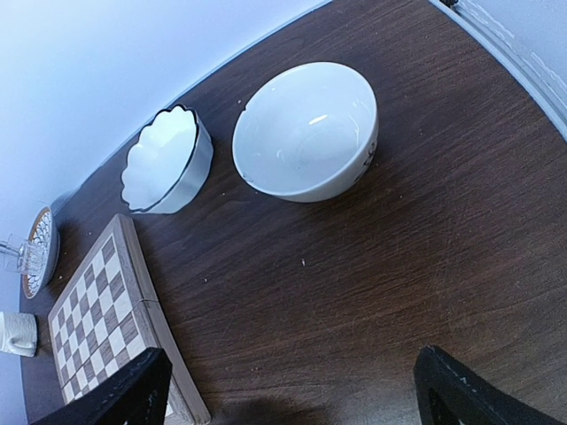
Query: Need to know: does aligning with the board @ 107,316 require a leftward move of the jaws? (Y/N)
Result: Y
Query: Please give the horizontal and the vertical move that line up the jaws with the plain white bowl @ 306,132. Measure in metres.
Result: right 0.013 m, then up 0.047 m
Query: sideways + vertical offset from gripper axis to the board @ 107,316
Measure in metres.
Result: left 0.225 m, then down 0.157 m
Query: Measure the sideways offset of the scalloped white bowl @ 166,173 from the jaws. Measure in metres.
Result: left 0.158 m
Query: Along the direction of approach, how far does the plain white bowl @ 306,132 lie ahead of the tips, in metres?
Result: roughly 0.200 m
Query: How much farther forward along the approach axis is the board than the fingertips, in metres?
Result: roughly 0.168 m
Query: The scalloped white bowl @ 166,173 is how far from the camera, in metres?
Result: roughly 0.362 m
